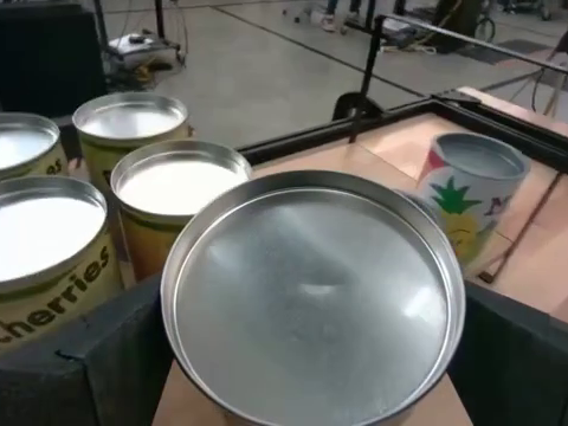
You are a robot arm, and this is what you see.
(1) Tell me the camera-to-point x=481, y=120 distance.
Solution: 599 mm
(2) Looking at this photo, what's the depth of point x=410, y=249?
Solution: 101 mm
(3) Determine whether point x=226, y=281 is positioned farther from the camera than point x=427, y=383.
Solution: yes
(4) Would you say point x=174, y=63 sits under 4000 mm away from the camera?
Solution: yes
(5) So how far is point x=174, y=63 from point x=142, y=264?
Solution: 3414 mm
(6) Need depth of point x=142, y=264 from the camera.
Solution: 193 mm
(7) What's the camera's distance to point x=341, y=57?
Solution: 3830 mm
